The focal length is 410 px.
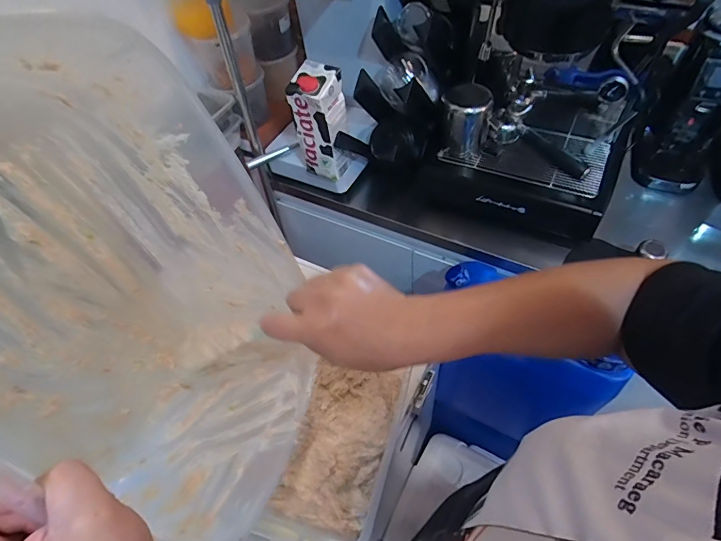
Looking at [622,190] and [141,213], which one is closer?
[141,213]

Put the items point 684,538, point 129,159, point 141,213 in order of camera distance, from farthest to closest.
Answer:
1. point 141,213
2. point 129,159
3. point 684,538

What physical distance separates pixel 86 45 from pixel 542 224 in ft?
2.29

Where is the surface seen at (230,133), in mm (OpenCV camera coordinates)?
(-272, -288, 874)

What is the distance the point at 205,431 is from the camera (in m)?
0.41

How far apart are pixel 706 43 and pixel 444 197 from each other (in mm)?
506

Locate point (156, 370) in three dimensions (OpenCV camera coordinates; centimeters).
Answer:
(-20.7, 10.2, 42.2)

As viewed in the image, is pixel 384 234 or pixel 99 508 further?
pixel 384 234

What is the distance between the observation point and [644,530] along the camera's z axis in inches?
7.50

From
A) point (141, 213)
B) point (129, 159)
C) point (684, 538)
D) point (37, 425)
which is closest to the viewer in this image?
point (684, 538)

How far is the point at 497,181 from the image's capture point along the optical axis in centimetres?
76.0

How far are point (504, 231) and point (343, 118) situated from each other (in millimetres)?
371

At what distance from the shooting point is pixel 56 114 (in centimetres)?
33.5

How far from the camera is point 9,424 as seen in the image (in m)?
0.31

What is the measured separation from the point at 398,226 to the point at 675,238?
0.54m

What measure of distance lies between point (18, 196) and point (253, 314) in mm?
229

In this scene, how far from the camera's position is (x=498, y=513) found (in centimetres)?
25.7

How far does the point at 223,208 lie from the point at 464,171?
0.55 m

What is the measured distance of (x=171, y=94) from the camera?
311mm

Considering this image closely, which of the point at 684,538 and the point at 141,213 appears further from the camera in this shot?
the point at 141,213

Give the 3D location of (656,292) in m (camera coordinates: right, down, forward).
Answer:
(0.229, 0.017, 0.316)

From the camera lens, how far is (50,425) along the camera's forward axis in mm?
333

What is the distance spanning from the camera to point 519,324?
13.36 inches
